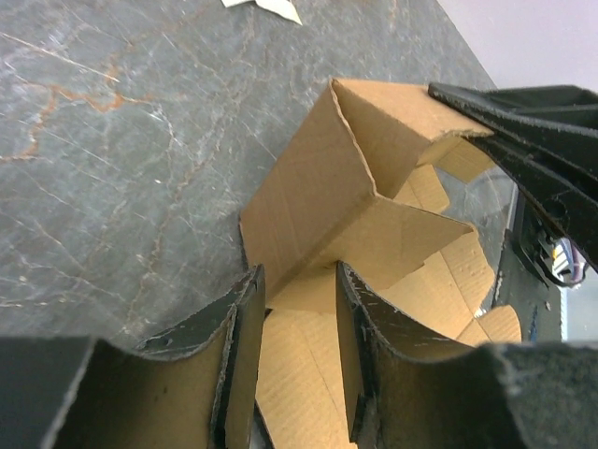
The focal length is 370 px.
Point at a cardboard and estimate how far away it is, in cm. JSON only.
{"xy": [370, 135], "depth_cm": 13.2}
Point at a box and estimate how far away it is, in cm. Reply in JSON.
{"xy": [353, 194], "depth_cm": 12.2}
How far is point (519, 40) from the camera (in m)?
0.611
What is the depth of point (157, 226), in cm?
16.9
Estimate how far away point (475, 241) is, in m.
0.354
